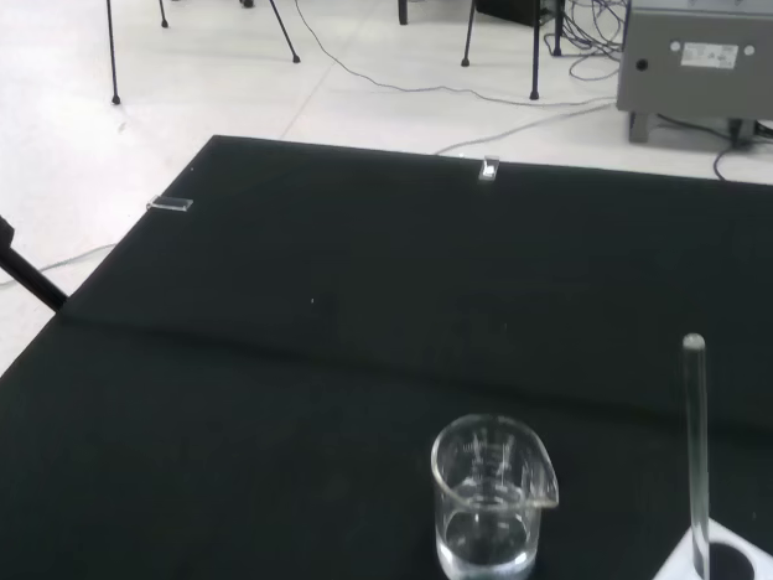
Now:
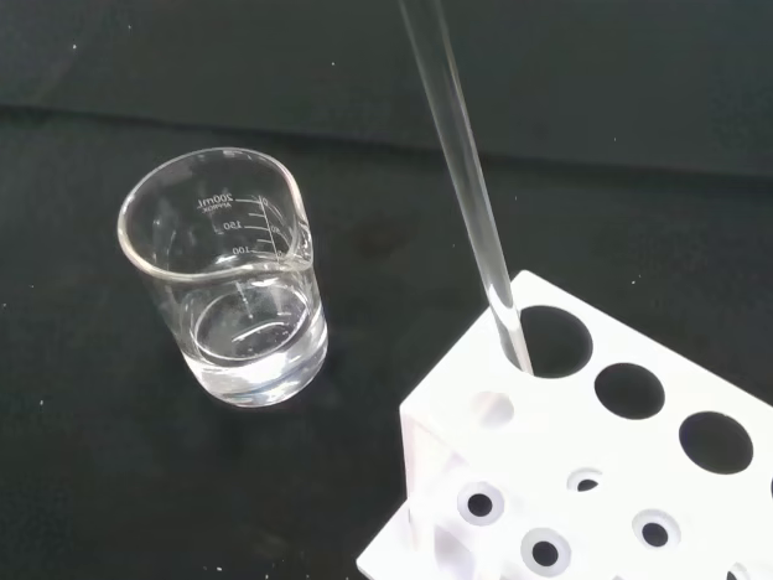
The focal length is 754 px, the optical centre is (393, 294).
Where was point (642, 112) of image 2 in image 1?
[746, 377]
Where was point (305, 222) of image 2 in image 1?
[553, 470]
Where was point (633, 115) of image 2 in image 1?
[739, 379]
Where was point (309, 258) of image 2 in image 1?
[555, 499]
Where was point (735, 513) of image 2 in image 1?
out of view
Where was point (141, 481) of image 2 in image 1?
out of view
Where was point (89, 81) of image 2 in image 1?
[329, 329]
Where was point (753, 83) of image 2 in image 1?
out of view
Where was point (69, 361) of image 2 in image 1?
[349, 548]
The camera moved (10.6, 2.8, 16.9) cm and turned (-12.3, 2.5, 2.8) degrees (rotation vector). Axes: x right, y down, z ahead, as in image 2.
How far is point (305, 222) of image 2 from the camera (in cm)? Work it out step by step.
In image 1: (553, 470)
Lens distortion: small
With the camera's turn undone = (553, 470) rotated by (12.3, -2.5, -2.8) degrees = (519, 297)
Parallax in x = 519 - 305 = 214 px
Pixels from centre = 519 - 393 = 126 px
Depth = (focal length × move right - pixels from centre × move ahead) / parallax = (754 × 10.6 - 126 × 16.9) / 214 = (7992.4 - 2129.4) / 214 = 5863 / 214 = 27.4 cm
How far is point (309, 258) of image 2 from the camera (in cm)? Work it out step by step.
In image 1: (555, 499)
Lens distortion: small
With the camera's turn undone = (555, 499) rotated by (12.3, -2.5, -2.8) degrees = (522, 324)
Parallax in x = 522 - 309 = 213 px
Pixels from centre = 522 - 393 = 129 px
Depth = (focal length × move right - pixels from centre × move ahead) / parallax = (754 × 10.6 - 129 × 16.9) / 213 = (7992.4 - 2180.1) / 213 = 5812.3 / 213 = 27.3 cm
